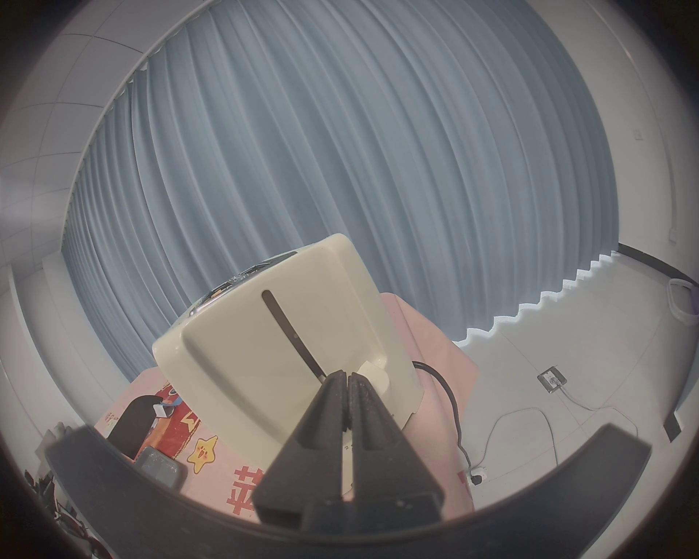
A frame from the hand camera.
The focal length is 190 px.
| the surface at (288,320) distance from lens | 8 cm |
| range delta the surface at (401,154) minus the lever located at (373,373) | 58 cm |
| larger camera distance the surface at (502,380) or the surface at (461,123) | the surface at (502,380) |
| nearer of the surface at (436,428) and the surface at (275,330) | the surface at (275,330) |
| Distance (the lever located at (373,373), the surface at (461,123)) | 99 cm |
| depth to the surface at (444,273) | 88 cm |
